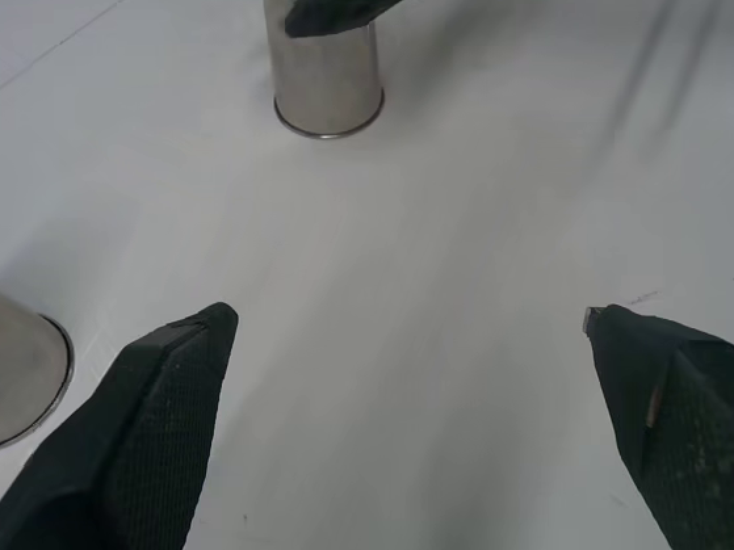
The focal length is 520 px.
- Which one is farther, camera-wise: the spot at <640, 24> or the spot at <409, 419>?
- the spot at <640, 24>
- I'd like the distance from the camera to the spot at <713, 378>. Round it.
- 7cm
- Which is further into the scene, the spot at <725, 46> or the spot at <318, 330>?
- the spot at <725, 46>
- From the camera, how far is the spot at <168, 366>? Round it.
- 7cm
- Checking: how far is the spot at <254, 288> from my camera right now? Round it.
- 23cm
